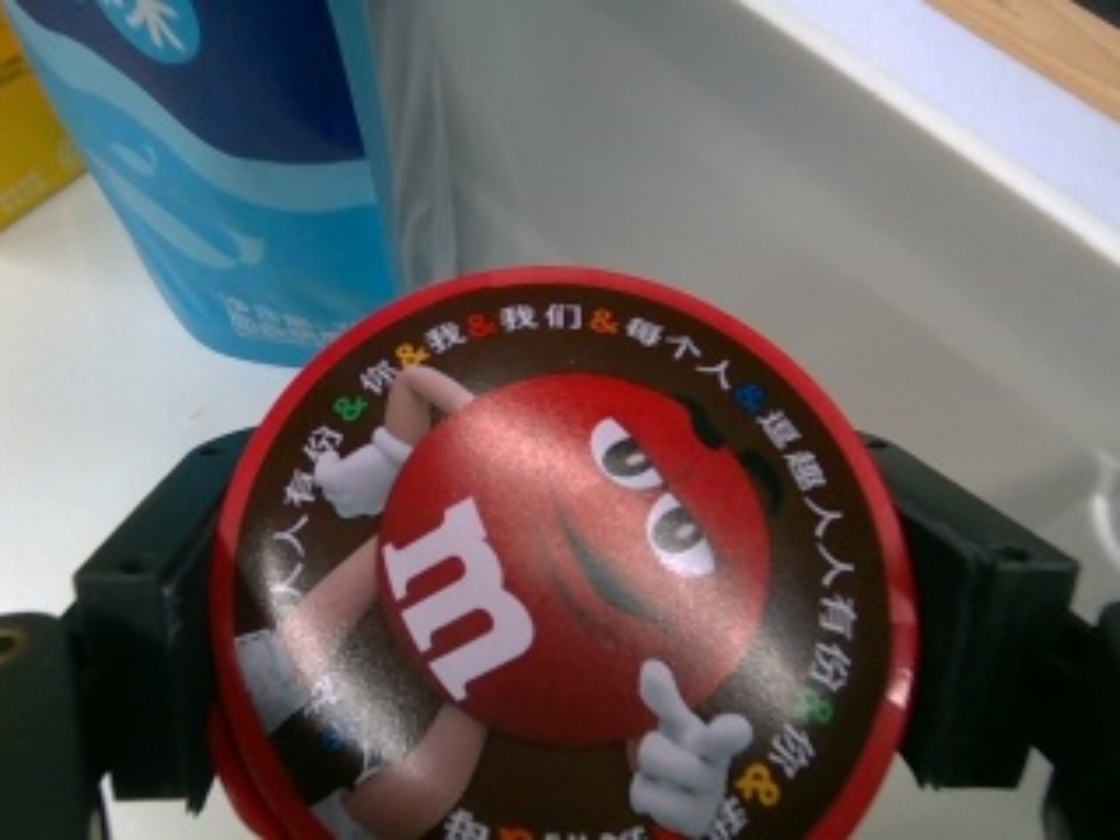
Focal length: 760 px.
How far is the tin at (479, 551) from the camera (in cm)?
7.3
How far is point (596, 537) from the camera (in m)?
0.072
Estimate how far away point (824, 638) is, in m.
0.069
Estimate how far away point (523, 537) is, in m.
0.072
